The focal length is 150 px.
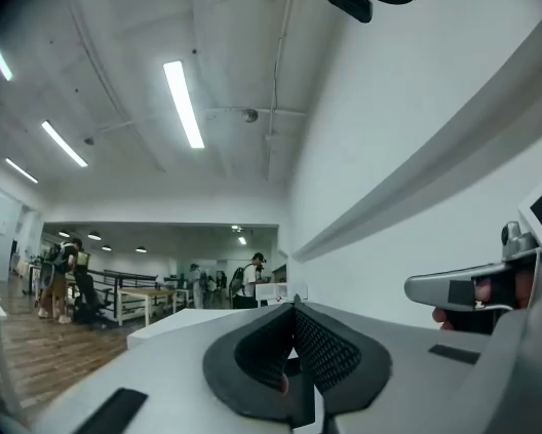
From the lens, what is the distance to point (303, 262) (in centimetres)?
239.0

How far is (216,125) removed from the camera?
7.008ft

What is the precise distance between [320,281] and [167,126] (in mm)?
3235

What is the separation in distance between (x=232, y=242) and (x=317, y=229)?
4248 mm

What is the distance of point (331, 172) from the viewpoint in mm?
1137

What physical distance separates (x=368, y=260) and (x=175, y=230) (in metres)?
6.026

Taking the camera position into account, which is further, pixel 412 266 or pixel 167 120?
pixel 167 120

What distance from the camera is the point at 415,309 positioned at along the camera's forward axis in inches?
17.84

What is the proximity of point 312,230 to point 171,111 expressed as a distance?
260.4 cm

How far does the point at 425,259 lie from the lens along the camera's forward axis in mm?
457

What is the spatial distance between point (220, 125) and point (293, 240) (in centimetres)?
210.1

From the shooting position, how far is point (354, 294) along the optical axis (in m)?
0.966

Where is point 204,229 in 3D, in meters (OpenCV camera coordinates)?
(-2.324, 0.411, 5.307)

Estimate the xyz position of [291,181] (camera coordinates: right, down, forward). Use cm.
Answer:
(35.2, -65.1, 274.9)

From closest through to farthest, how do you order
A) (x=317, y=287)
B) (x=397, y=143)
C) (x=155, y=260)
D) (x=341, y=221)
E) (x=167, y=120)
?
(x=397, y=143) → (x=341, y=221) → (x=317, y=287) → (x=167, y=120) → (x=155, y=260)

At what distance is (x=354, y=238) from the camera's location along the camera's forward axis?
104.2 cm

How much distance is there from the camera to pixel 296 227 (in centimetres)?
230.8

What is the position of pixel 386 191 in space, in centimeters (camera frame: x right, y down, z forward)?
(57.4, -13.9, 65.0)

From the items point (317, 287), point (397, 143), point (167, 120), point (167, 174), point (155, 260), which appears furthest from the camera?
point (155, 260)

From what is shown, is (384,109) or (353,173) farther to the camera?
(353,173)

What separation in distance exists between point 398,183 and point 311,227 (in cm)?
105.0

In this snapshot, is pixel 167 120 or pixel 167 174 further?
pixel 167 174

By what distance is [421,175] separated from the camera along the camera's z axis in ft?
1.611
